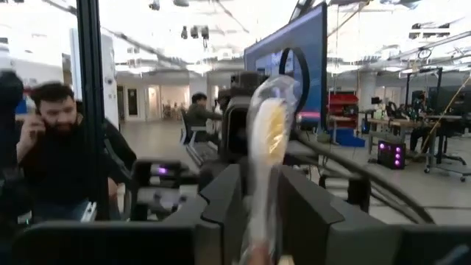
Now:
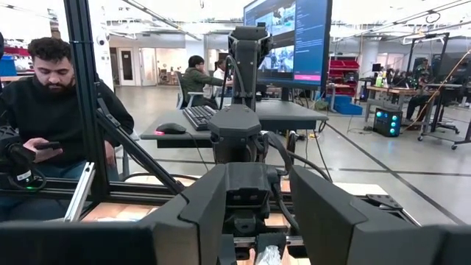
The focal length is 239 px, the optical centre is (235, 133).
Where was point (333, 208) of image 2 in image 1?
on the gripper
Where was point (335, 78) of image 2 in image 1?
[335, 111]
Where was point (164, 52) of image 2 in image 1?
[169, 89]
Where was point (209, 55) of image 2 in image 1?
[212, 91]
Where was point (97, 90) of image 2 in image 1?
[104, 132]
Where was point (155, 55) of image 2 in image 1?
[160, 92]
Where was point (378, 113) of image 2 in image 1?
[381, 145]
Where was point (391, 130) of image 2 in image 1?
[396, 162]
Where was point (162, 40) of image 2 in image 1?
[167, 79]
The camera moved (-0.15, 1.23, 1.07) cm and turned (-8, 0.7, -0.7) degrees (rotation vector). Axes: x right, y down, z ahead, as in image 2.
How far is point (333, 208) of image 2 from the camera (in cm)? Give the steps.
Match in image 1: it moves with the camera, so can't triangulate
Depth ≈ 6.7 cm
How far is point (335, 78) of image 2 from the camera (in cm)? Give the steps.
Match in image 1: (335, 111)
Lens distortion: small
Without the rotation = (335, 111) rotated by (8, -0.7, 0.7) degrees = (334, 78)
Disparity in x = 334 − 335 = -1 px, too small to triangulate
Depth ≈ 515.3 cm
